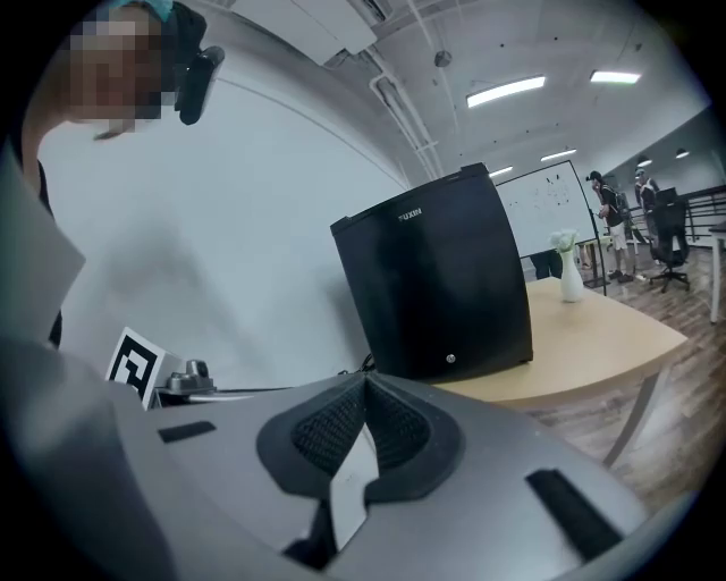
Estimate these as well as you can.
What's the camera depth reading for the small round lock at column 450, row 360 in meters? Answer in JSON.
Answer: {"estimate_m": 0.380}
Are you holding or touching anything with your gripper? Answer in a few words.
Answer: No, nothing that I can see.
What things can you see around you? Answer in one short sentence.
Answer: I can see a black mini fridge and a white vase of flowers on a wooden table, a whiteboard, an office chair, a black-and-white marker and a few people.
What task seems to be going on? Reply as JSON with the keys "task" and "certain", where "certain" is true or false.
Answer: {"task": "approaching a small black fridge, perhaps to open it", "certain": false}
